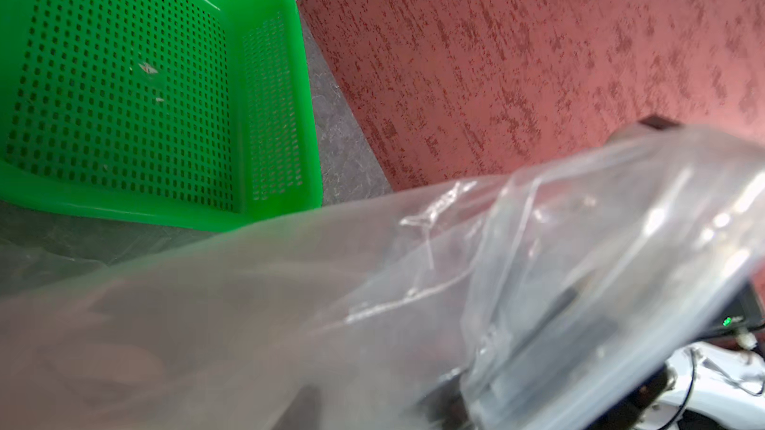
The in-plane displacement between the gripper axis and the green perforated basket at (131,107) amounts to 263 millimetres left and 37 millimetres up.
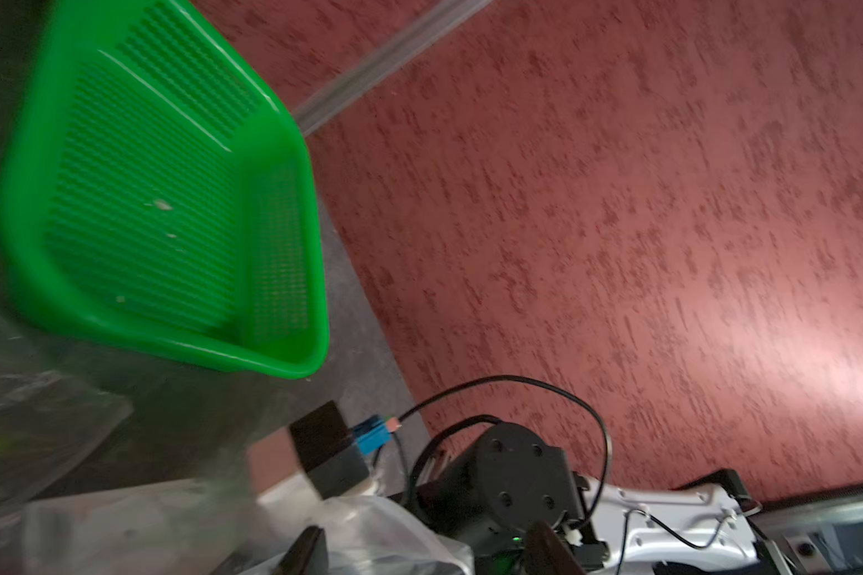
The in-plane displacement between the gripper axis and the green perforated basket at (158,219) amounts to 278 millimetres left and 9 millimetres up.
